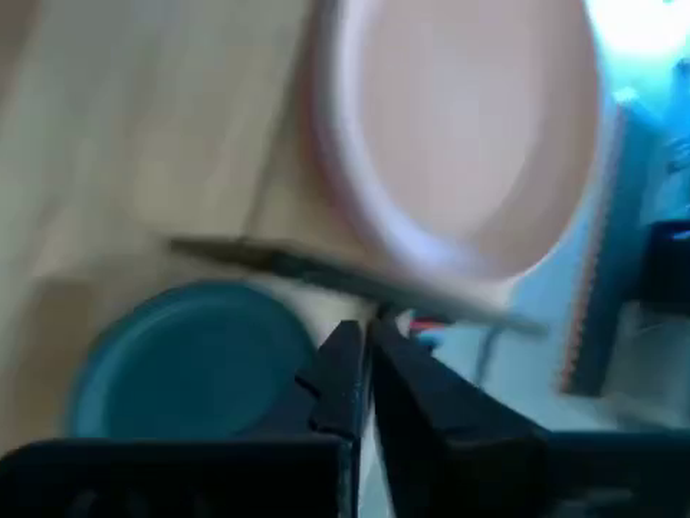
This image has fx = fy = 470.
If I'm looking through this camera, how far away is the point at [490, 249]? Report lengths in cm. 25.9 cm
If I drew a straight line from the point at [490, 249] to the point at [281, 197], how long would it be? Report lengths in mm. 119 mm
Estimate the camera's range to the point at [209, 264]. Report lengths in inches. 13.9 in
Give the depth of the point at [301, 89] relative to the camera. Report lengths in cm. 22.4 cm
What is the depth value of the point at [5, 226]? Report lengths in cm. 27.7 cm
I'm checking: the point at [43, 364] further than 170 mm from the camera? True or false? true
